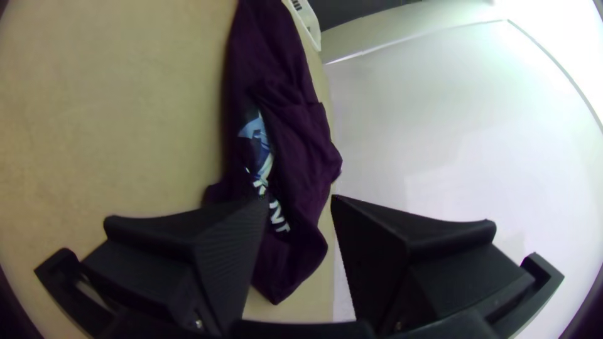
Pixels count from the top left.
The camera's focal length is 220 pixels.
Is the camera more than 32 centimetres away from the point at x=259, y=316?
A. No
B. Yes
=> A.
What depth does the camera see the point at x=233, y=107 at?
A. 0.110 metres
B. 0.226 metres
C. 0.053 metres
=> B.
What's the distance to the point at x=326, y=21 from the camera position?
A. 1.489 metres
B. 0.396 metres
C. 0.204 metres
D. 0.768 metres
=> A.
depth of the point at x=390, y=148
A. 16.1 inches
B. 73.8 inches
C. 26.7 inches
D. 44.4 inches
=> C.
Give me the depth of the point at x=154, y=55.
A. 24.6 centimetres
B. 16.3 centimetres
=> B.
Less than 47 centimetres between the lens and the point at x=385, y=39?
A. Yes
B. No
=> B.
